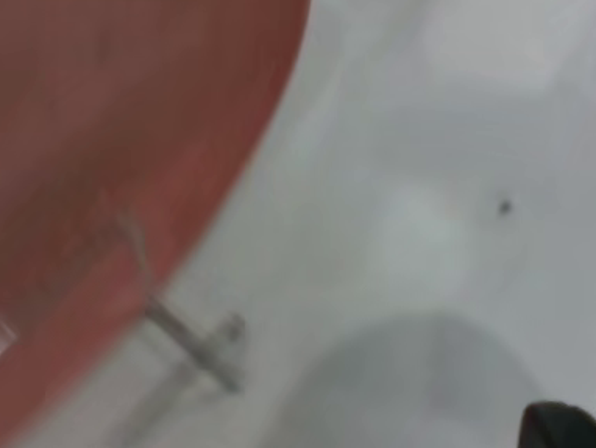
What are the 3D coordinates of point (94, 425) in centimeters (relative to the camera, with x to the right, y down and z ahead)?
(-6.6, 6.5, 30.6)

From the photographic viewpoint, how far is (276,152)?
13.99 inches

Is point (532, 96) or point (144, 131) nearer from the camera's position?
point (144, 131)

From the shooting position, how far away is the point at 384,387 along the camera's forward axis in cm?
32.9

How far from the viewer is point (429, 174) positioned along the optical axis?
364 millimetres

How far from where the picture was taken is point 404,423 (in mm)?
326

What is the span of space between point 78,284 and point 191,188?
4.6 centimetres

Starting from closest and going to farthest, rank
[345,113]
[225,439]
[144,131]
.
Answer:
[144,131], [225,439], [345,113]

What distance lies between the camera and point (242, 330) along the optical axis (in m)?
0.327

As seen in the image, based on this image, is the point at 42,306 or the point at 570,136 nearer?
the point at 42,306

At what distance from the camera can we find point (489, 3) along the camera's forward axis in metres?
0.399

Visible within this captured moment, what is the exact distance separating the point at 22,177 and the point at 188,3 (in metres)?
0.060

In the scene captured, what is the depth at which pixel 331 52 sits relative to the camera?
37.6 cm

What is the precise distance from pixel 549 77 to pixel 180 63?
192mm

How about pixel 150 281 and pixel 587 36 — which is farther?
pixel 587 36

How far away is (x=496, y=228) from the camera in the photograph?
1.182ft

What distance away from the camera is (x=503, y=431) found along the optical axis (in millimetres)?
331

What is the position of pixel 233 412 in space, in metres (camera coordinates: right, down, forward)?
(-0.022, 0.063, 0.316)

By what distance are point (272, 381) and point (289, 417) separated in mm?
13

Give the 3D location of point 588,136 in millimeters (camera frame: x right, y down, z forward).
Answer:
(114, -34, 383)

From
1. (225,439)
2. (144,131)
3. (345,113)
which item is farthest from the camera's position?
(345,113)

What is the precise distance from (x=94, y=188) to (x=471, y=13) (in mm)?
193

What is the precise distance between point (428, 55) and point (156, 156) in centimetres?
14.5
